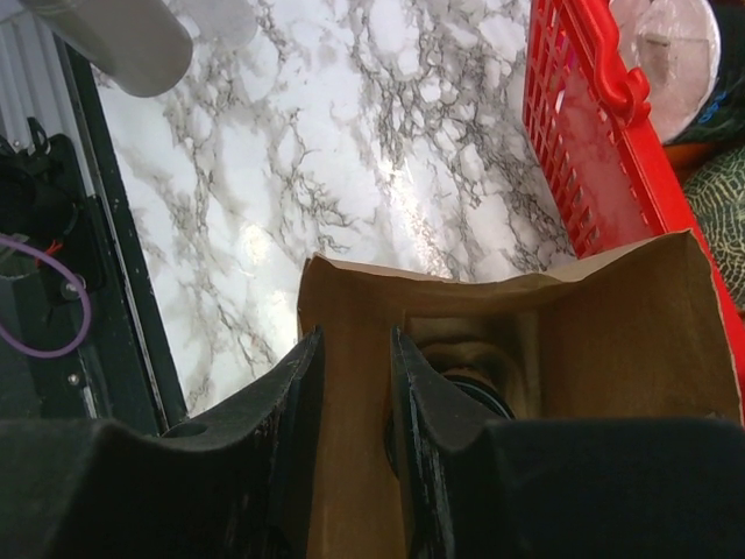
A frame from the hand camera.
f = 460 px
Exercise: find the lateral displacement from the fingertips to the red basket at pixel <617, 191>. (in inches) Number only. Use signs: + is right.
5.9
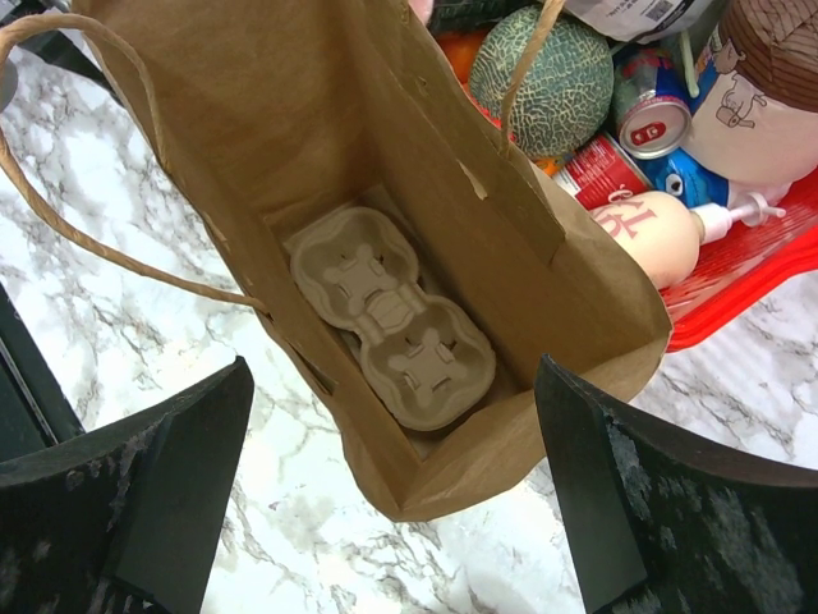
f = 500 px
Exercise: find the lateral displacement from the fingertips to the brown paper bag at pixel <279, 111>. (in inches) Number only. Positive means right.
-3.3
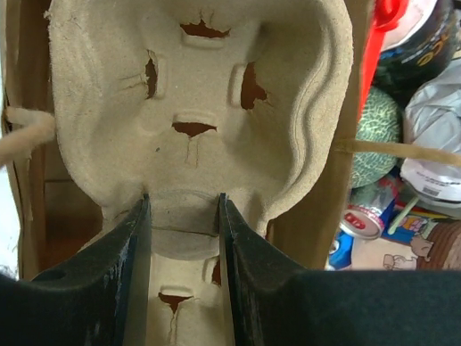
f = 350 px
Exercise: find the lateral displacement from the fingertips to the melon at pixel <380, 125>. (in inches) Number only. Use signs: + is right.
7.3
